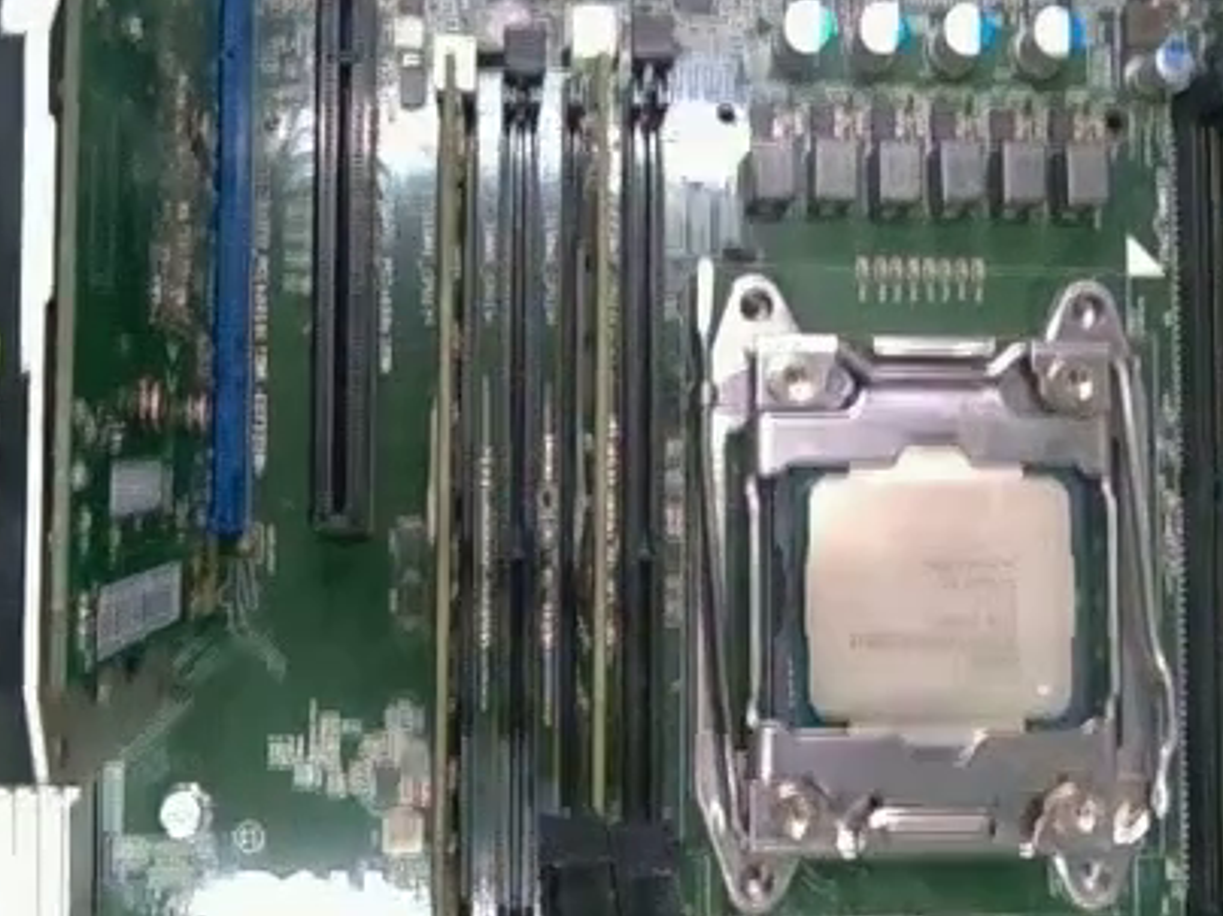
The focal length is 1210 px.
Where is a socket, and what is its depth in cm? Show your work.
Pixel: (942, 577)
Opposite edges: (932, 858), (935, 336)
Span in pixels = sqrt((935 - 932)^2 + (858 - 336)^2) = 522 px
Actual span ≈ 8.4 cm
Distance = focal length * actual span / span in pixels = 1210 * 8.4 / 522 = 19.5 cm
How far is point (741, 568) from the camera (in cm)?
19.5
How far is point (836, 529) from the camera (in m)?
0.19
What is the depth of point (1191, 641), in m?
0.20
